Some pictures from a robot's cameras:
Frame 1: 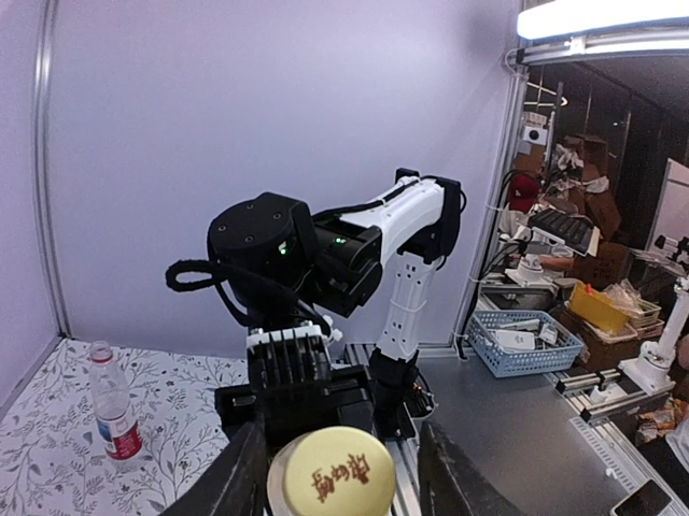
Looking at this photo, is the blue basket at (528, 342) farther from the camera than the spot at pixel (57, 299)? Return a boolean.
True
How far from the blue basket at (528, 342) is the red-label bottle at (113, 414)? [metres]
About 0.922 m.
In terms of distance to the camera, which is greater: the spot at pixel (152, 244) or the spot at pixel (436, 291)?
The spot at pixel (436, 291).
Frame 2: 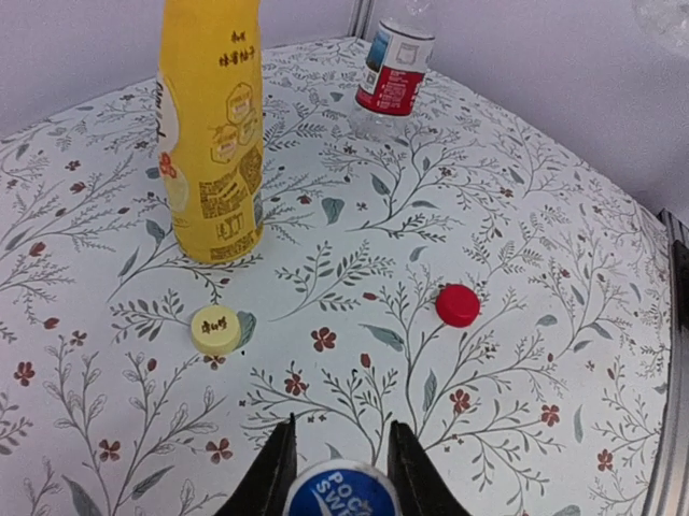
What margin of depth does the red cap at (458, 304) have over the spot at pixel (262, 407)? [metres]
About 0.059 m.
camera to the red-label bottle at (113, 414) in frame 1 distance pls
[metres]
About 0.402 m.
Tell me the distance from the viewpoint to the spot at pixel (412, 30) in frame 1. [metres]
About 0.643 m.
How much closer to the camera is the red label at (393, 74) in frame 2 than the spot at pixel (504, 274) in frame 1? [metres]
1.113 m.
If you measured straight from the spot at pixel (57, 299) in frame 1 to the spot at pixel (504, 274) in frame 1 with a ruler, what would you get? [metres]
About 1.559 m.
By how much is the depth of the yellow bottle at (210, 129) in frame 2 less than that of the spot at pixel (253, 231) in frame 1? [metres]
0.063 m.
